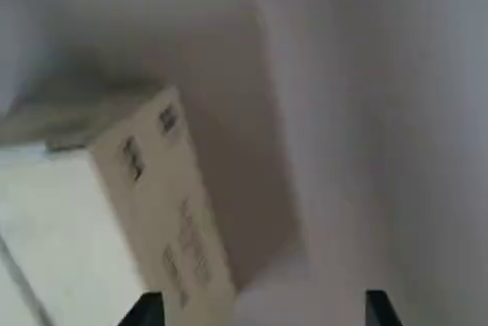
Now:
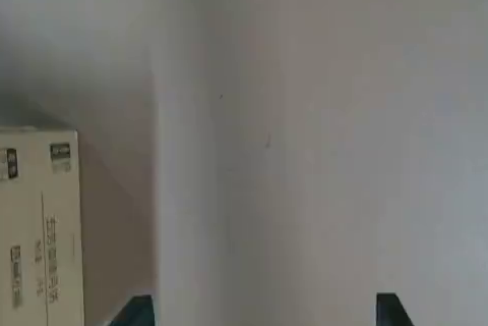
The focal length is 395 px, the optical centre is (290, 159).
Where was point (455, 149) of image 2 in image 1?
out of view
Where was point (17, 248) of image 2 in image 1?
[168, 247]
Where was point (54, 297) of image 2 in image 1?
[208, 278]
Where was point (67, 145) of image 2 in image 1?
[171, 106]
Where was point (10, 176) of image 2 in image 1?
[138, 173]
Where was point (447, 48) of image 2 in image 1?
out of view
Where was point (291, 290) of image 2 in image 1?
[462, 225]
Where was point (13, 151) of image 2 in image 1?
[131, 141]
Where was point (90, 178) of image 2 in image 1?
[206, 140]
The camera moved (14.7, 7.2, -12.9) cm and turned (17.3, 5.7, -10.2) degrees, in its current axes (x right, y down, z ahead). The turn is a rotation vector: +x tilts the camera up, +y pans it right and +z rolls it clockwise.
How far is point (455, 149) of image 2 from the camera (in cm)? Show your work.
Match in image 1: out of view, so can't triangulate
Estimated depth ≈ 59.3 cm
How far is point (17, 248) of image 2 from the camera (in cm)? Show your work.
Match in image 1: (168, 247)
Lens distortion: small
Without the rotation = (168, 247) rotated by (-17.3, -5.7, 10.2) degrees = (78, 360)
Shift in y = 360 - 248 = 112 px
Pixels from centre = 360 - 159 = 201 px
Depth = (focal length · move down - pixels from centre · move ahead) / shift = (395 · 7.2 - 201 · (-12.9)) / 112 = (2844 - (-2592.9)) / 112 = 5436.9 / 112 = 48.5 cm
